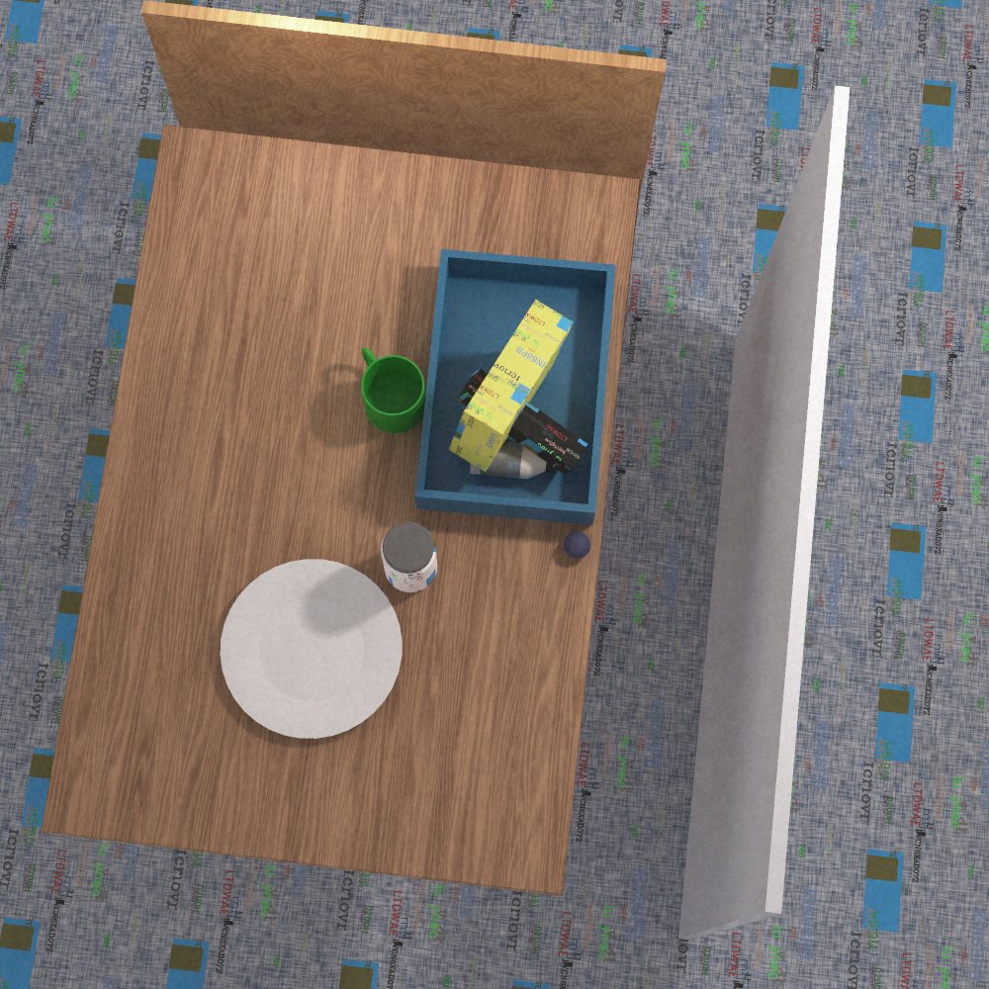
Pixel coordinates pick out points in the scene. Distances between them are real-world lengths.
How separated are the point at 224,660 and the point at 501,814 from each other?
45.5 cm

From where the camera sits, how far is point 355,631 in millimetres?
2910

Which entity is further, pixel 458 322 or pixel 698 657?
pixel 698 657

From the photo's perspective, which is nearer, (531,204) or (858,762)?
(531,204)

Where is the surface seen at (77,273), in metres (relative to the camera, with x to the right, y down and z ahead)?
(-0.790, -0.419, 3.809)

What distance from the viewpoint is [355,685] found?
2.888 m

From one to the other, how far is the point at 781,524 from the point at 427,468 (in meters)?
0.532

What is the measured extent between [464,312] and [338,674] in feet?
1.905

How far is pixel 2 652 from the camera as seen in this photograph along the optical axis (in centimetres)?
363.0

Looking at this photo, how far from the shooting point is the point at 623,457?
373.0cm

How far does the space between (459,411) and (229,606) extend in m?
0.444

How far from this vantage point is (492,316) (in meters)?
3.030

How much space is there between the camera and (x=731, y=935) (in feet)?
11.548

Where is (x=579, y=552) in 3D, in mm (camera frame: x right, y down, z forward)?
(122, 84, 2910)

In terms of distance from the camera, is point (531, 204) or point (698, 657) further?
point (698, 657)

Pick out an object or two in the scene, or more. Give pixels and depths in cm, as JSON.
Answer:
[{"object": "plate", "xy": [311, 649], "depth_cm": 290.3}, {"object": "mug", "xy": [393, 392], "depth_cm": 299.9}]

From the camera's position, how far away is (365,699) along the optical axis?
287.7 cm

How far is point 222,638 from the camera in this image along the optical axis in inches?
113.88
